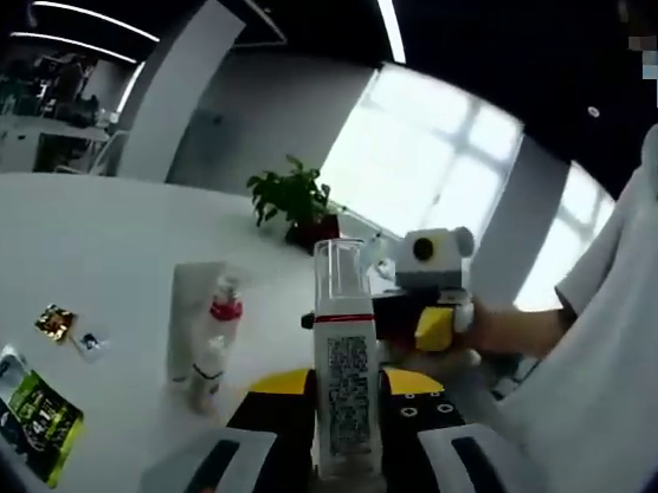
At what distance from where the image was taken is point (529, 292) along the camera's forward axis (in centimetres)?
191.8

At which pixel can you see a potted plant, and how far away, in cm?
(294, 198), 101.2 cm

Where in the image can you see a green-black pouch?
(27,408)

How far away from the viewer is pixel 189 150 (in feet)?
9.89

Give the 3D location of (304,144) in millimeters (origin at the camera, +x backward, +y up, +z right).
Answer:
(-2613, 1128, -271)

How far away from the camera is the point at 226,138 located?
9.383ft

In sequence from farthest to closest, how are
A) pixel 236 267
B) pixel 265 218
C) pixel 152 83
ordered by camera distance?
pixel 152 83, pixel 265 218, pixel 236 267

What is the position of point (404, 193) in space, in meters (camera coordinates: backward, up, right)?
(-2.346, 0.527, 0.733)

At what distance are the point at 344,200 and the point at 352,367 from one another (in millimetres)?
2502

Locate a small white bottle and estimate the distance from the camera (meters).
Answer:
(202, 377), 0.209 meters

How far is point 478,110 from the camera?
6.476 feet

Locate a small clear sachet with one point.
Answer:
[90,342]

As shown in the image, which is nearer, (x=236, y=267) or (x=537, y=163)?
(x=236, y=267)

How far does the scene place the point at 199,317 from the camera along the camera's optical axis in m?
0.22

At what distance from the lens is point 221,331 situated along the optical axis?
0.25 meters

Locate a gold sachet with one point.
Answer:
(53, 320)

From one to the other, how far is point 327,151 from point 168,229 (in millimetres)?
2193

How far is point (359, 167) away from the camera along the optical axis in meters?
2.47

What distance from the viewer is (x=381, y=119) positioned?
7.721 feet

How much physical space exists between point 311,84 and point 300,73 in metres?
0.27

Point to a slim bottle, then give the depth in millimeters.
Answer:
[344, 369], 100 millimeters

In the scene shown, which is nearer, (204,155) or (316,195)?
(316,195)

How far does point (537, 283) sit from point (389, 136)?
2.17 metres
